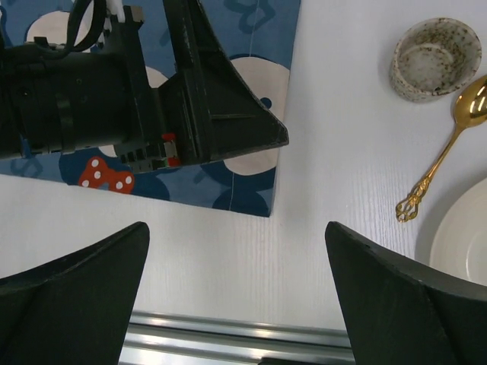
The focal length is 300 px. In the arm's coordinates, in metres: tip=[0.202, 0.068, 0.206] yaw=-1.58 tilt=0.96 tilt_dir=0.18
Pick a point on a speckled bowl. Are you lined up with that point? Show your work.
Speckled bowl: pixel (437, 57)
Spot straight below the gripper: (283, 213)
Error right in the image ≈ 0.159 m
Error up in the image ≈ 0.162 m
Image right, in the arm's axes = (cos(yaw), sin(yaw)) = (cos(-1.58), sin(-1.58)) = (-0.009, -1.000)
Image up, in the arm's axes = (-sin(yaw), cos(yaw)) = (1.000, -0.009)
Move = error right · image right + error up · image up = 0.159 · (-0.009, -1.000) + 0.162 · (1.000, -0.009) = (0.161, -0.160) m
New position = tip + move = (0.202, 0.068) + (0.161, -0.160) = (0.363, -0.092) m
Distance to move = √(0.161² + (-0.160)²) = 0.227 m
Lined up (within 0.02 m)? 0.227 ≥ 0.02, so no
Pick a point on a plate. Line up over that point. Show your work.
Plate: pixel (459, 250)
Spot straight below the gripper: (283, 213)
Error right in the image ≈ 0.172 m
Error up in the image ≈ -0.032 m
Image right, in the arm's axes = (cos(yaw), sin(yaw)) = (cos(-1.58), sin(-1.58)) = (-0.009, -1.000)
Image up, in the arm's axes = (-sin(yaw), cos(yaw)) = (1.000, -0.009)
Move = error right · image right + error up · image up = 0.172 · (-0.009, -1.000) + (-0.032) · (1.000, -0.009) = (-0.034, -0.172) m
New position = tip + move = (0.202, 0.068) + (-0.034, -0.172) = (0.168, -0.104) m
Distance to move = √((-0.034)² + (-0.172)²) = 0.175 m
Already lined up (within 0.02 m)? 0.175 ≥ 0.02, so no
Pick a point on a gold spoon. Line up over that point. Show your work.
Gold spoon: pixel (470, 106)
Spot straight below the gripper: (283, 213)
Error right in the image ≈ 0.186 m
Error up in the image ≈ 0.109 m
Image right, in the arm's axes = (cos(yaw), sin(yaw)) = (cos(-1.58), sin(-1.58)) = (-0.009, -1.000)
Image up, in the arm's axes = (-sin(yaw), cos(yaw)) = (1.000, -0.009)
Move = error right · image right + error up · image up = 0.186 · (-0.009, -1.000) + 0.109 · (1.000, -0.009) = (0.107, -0.187) m
New position = tip + move = (0.202, 0.068) + (0.107, -0.187) = (0.309, -0.119) m
Distance to move = √(0.107² + (-0.187)²) = 0.215 m
Already lined up (within 0.02 m)? 0.215 ≥ 0.02, so no
